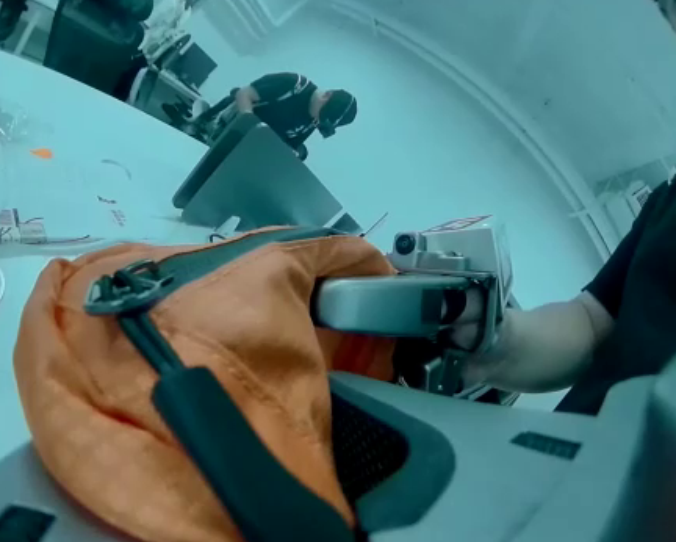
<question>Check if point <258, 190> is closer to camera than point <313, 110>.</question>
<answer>yes</answer>
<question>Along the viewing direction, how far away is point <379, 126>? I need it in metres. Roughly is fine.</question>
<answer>2.2 m</answer>
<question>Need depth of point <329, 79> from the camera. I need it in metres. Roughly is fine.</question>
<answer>2.1 m</answer>
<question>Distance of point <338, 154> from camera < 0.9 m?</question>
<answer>no</answer>
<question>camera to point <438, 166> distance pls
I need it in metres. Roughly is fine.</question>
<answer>2.2 m</answer>
